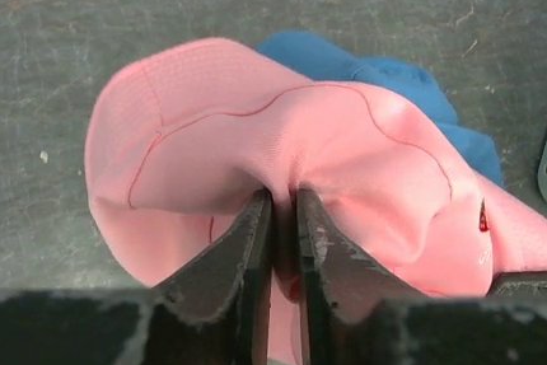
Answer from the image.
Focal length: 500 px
Please say if the pink hat at 202,125 is on the left or right of the tool.
left

